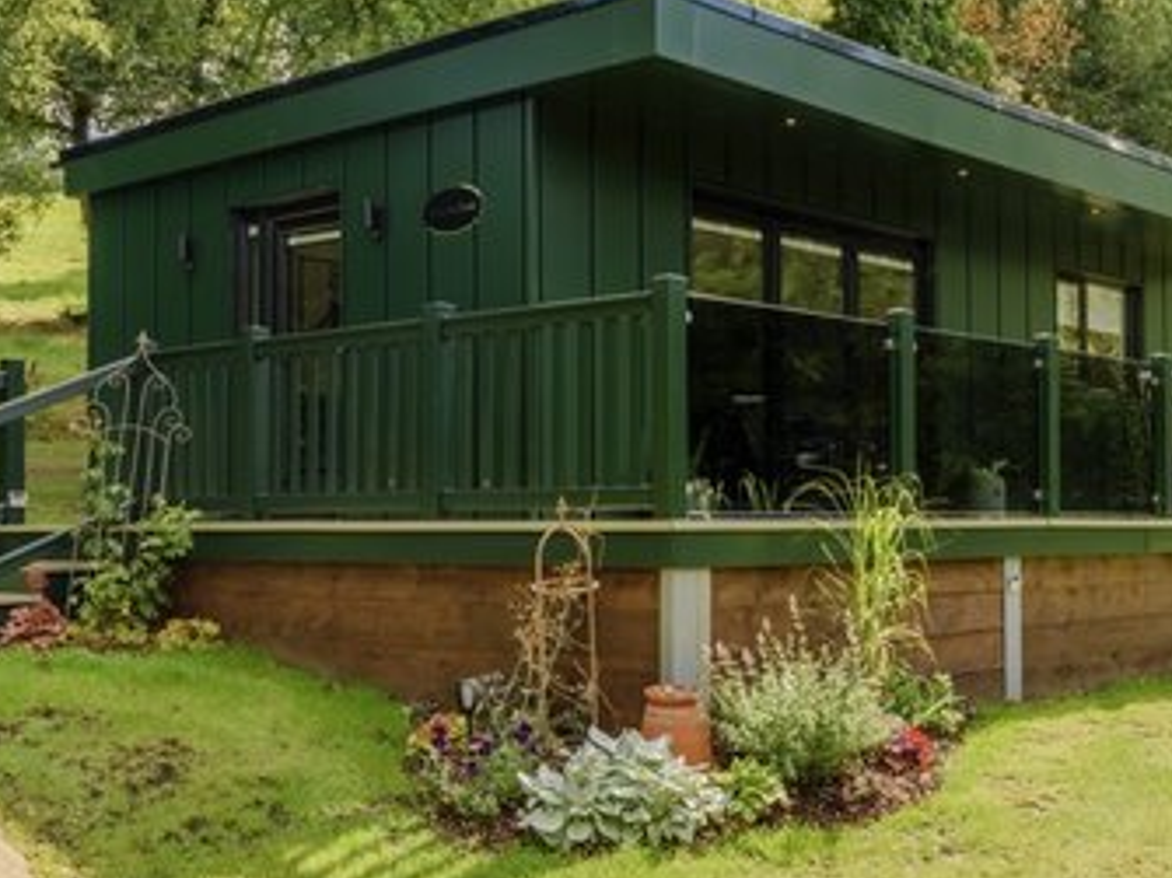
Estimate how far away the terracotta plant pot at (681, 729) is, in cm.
582.0
